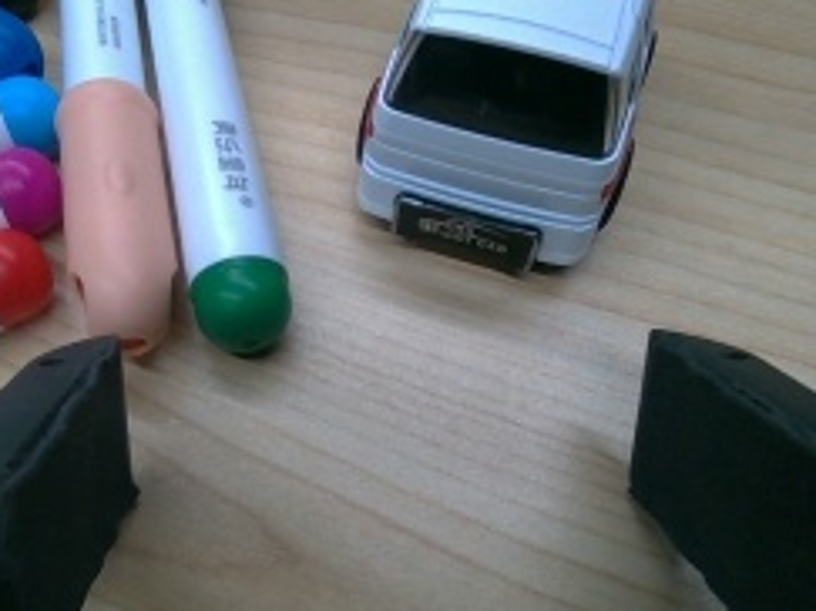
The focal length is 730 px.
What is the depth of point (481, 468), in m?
0.108
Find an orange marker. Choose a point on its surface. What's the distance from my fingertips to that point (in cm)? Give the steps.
Where the fingertips would meet: at (375, 368), depth ≈ 11.2 cm
Orange marker: at (122, 266), depth ≈ 10.5 cm
Forward = object depth - fingertip depth = 10.5 - 11.2 = -0.7 cm
Right of the fingertips ≈ -3.7 cm
Down from the fingertips ≈ -1.5 cm
Total distance = √(forward² + right² + down²) = √((-0.7)² + (-3.7)² + (-1.5)²) = 4.1 cm
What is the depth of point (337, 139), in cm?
13.9
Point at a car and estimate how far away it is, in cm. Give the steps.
Location: (505, 99)
Edges: (391, 53), (633, 114)
Size in pixels = √((633 - 391)² + (114 - 53)²) = 250 px
Real size ≈ 3.6 cm
Depth = focal length × real size / size in pixels = 730 × 3.6 / 250 = 10.5 cm
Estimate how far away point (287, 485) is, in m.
0.107
